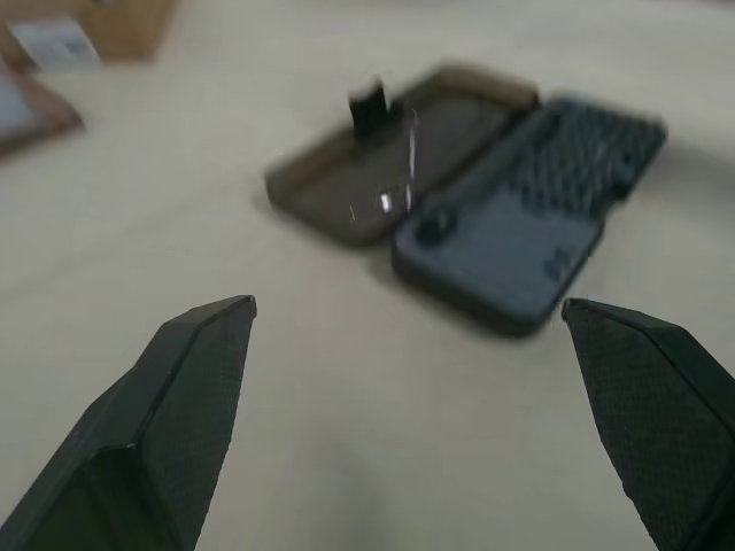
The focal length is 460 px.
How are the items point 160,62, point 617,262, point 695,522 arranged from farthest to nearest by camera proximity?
point 160,62 → point 617,262 → point 695,522

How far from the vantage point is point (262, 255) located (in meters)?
0.221

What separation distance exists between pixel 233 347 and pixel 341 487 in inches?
3.02

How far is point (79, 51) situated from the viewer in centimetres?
37.6

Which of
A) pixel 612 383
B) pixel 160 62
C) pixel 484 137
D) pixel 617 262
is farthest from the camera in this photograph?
pixel 160 62

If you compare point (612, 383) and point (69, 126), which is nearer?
point (612, 383)

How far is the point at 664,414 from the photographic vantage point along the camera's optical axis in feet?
0.224

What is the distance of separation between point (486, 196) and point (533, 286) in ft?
0.197

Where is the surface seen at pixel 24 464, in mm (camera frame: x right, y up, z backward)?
(-115, -63, -151)

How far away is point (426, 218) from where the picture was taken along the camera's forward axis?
0.208 meters

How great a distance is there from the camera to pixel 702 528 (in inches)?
2.40

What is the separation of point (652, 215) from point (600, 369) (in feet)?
0.610

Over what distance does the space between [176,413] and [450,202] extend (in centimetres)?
17.5

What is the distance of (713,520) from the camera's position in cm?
6.0

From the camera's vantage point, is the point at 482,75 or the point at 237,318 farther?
the point at 482,75

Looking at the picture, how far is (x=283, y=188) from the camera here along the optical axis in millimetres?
243

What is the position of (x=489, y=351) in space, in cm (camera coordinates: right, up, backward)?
(4.8, -3.0, -18.1)

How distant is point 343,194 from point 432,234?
61 millimetres

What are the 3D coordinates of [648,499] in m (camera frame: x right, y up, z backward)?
(0.045, -0.036, -0.072)

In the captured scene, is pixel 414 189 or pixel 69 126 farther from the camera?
pixel 69 126

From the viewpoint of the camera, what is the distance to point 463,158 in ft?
0.887

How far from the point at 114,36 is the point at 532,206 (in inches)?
14.39

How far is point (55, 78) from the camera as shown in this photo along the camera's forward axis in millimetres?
374
